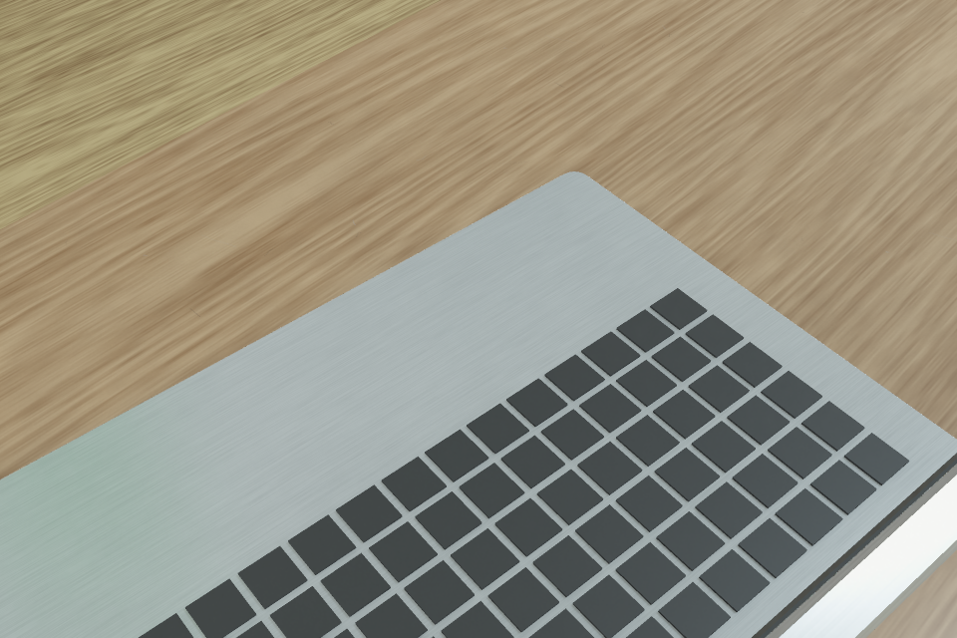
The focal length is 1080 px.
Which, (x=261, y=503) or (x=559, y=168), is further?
(x=559, y=168)

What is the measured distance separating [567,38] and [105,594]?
383mm

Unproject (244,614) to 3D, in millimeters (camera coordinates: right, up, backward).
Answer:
(-73, -92, -338)

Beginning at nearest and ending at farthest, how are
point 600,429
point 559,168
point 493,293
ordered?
1. point 600,429
2. point 493,293
3. point 559,168

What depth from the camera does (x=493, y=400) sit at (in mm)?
400

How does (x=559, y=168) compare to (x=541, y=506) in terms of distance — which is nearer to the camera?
(x=541, y=506)

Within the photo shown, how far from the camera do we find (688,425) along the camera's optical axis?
0.392 meters

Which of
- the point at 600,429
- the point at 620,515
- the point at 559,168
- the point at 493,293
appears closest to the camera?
the point at 620,515

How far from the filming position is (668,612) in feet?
1.117

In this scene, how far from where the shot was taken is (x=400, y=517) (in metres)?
0.364

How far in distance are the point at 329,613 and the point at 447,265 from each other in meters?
0.162

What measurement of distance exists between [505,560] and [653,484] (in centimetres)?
6.0

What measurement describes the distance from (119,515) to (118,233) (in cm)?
15.9

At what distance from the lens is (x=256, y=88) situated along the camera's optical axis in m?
1.631

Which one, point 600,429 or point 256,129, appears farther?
point 256,129

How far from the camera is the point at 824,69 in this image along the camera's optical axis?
0.574 m

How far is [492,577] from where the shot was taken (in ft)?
1.142

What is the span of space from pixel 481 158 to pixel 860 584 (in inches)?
15.57

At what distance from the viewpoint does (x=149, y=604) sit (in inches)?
13.42

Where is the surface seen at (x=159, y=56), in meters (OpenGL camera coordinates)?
(-0.497, 0.408, -1.686)

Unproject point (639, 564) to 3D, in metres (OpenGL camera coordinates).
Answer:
(0.052, -0.080, -0.352)

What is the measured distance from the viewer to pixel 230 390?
401mm

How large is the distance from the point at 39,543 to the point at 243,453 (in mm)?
72
